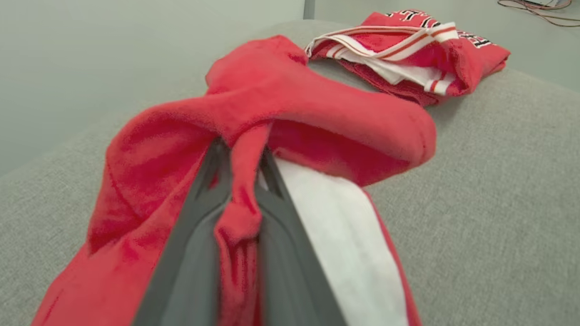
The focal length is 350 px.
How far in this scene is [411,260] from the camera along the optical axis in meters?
0.232

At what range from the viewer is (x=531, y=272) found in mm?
240

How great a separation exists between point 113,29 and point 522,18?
65.41 inches

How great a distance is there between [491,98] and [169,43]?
1.806ft

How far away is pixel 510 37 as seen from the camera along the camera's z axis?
1428 mm

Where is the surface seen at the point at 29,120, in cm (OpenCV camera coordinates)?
(-41.5, -6.6, 48.8)

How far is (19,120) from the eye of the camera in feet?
1.557

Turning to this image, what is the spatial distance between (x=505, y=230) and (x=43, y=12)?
23.04 inches

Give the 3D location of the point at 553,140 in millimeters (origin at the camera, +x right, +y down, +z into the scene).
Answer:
(228, -21, 344)

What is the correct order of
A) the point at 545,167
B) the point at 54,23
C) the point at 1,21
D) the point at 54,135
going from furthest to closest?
1. the point at 54,135
2. the point at 54,23
3. the point at 1,21
4. the point at 545,167

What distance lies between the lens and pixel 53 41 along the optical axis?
462mm

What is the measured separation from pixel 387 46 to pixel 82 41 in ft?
1.513

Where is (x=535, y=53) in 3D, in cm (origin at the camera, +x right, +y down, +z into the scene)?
(85.8, -39.0, 134.7)

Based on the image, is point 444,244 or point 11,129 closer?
point 444,244

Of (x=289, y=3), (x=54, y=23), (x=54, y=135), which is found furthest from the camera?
(x=289, y=3)

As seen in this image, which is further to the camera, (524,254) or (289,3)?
(289,3)

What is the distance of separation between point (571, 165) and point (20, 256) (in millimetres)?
416

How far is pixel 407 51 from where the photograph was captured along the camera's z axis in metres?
0.342

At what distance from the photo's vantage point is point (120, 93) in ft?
2.009

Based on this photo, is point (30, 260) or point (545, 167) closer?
point (30, 260)

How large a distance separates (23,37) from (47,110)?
12.6 centimetres

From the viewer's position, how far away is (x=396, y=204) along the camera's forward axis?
0.263 metres

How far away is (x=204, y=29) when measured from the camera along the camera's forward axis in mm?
727
